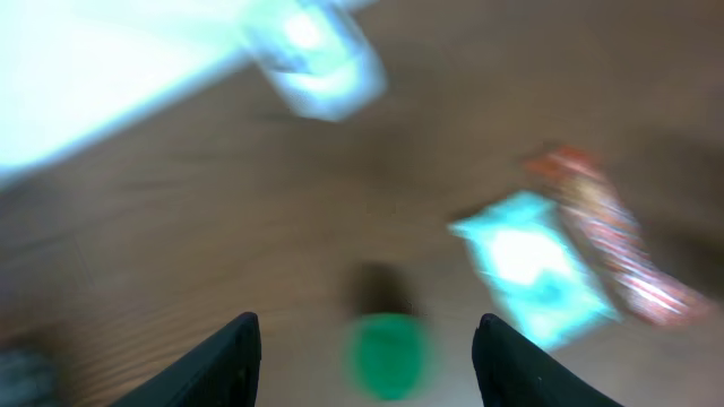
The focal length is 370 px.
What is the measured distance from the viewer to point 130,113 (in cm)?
49.2

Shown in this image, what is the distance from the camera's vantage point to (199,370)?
2.58 inches

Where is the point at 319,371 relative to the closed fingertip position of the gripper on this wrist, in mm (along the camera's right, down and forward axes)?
(-45, 137, 279)

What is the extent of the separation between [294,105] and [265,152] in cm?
7.1

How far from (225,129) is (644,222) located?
48.5 centimetres

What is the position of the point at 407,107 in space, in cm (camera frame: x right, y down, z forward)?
(5.2, -11.5, 43.9)

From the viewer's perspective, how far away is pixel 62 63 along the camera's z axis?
1.303ft

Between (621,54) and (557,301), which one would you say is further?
(621,54)

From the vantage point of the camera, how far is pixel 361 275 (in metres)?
0.394

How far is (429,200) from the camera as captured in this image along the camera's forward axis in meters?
0.403

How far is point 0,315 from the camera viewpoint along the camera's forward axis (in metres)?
0.461

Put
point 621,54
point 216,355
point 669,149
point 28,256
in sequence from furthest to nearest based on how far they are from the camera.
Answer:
1. point 28,256
2. point 621,54
3. point 669,149
4. point 216,355

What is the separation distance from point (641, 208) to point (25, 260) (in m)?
0.735

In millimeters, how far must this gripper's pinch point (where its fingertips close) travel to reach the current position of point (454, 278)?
298

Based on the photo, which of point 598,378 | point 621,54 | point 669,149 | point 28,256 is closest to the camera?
point 598,378

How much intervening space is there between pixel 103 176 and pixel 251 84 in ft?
0.778

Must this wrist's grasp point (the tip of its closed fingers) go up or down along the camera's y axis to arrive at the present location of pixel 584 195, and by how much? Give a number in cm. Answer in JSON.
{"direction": "up", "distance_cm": 4.3}

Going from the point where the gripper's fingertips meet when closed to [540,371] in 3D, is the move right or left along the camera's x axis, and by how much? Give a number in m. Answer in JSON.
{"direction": "right", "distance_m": 0.032}

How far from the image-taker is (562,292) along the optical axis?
33.5 centimetres

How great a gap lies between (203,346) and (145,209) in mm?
465

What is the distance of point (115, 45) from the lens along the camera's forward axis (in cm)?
40.4

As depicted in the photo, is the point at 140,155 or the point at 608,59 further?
the point at 140,155

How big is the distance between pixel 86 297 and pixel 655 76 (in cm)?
70.6

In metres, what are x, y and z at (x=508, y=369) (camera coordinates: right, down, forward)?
(0.029, 0.034, 0.074)

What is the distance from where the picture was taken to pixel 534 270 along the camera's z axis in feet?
1.119

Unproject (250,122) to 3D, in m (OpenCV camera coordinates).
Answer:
(-0.147, -0.105, 0.474)

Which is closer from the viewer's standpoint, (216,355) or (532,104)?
(216,355)
